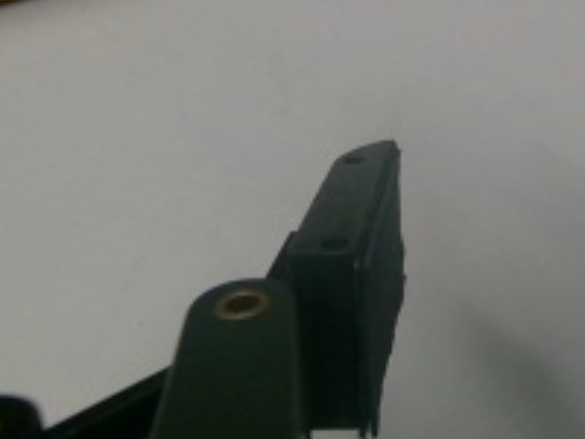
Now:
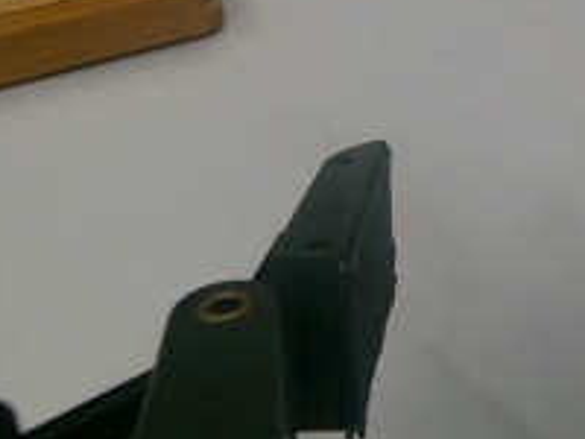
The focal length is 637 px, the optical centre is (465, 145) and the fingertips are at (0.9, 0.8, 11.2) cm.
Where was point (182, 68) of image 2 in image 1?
[112, 6]
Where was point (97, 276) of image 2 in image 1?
[37, 254]
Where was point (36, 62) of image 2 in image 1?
out of view
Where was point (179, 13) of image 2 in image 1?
out of view
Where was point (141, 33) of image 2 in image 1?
out of view
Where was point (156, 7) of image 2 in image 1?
out of view
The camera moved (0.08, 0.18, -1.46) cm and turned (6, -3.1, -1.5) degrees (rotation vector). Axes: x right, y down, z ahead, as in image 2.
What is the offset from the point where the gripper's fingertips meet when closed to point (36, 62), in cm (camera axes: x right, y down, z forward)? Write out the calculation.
Same point in image 1: out of view, so can't triangulate
Depth ≈ 19.4 cm
Right of the camera = (x - centre x) · depth / focal length = (36 - 465) · 19.4 / 637 = -13.1 cm
Down from the camera = (y - centre y) · depth / focal length = (62 - 145) · 19.4 / 637 = -2.5 cm
Offset = (right, down, depth) - fingertips = (-13.1, -2.5, 19.4) - (0.9, 0.8, 11.2) = (-14.0, -3.3, 8.2) cm
If I closed now, would that point be between the fingertips? no
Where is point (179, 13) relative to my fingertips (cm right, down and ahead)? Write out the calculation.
Same point in image 1: out of view, so can't triangulate
Depth ≈ 20.1 cm
Right of the camera = (x - centre x) · depth / focal length = (179 - 465) · 20.1 / 637 = -9.0 cm
Down from the camera = (y - centre y) · depth / focal length = (13 - 145) · 20.1 / 637 = -4.2 cm
Offset = (right, down, depth) - fingertips = (-9.0, -4.2, 20.1) - (0.9, 0.8, 11.2) = (-9.9, -5.0, 8.9) cm
If I closed now, would that point be between the fingertips? no
